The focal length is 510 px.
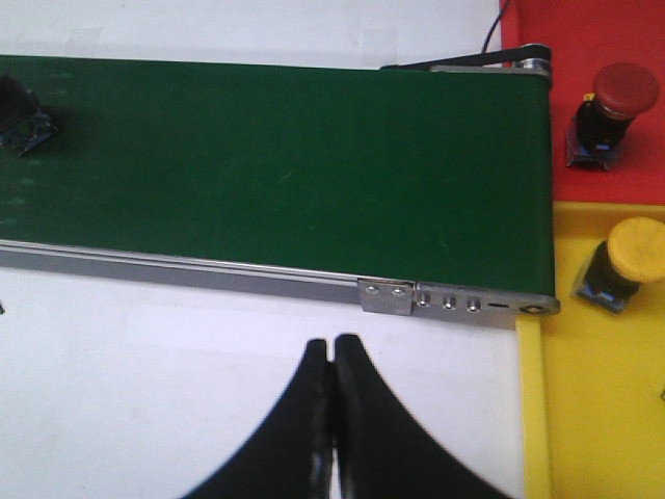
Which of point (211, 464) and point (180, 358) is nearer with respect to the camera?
point (211, 464)

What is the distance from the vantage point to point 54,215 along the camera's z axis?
1.115 ft

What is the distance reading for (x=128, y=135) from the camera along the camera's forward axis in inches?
14.10

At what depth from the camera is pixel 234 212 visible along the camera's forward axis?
0.327 m

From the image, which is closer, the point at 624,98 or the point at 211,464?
the point at 624,98

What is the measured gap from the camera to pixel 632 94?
0.317 m

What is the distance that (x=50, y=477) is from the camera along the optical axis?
34.8 cm

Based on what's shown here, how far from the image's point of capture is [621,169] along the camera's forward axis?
15.09 inches

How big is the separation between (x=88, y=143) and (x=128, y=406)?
18.5cm

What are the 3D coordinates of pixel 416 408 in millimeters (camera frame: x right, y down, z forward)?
(58, 113, 340)

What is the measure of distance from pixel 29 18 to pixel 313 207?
402mm

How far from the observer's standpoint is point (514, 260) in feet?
0.972

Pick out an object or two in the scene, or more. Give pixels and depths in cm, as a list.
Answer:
- yellow button (622,265): 28.2 cm
- yellow tray (603,416): 32.4 cm
- red button (608,112): 32.5 cm

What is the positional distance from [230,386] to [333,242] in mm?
132

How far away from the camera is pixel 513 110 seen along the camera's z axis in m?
0.333

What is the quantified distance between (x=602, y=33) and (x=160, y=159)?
0.371 m

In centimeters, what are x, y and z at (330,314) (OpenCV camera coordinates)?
(0.1, 5.6, 37.0)

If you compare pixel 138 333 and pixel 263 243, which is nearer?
pixel 263 243
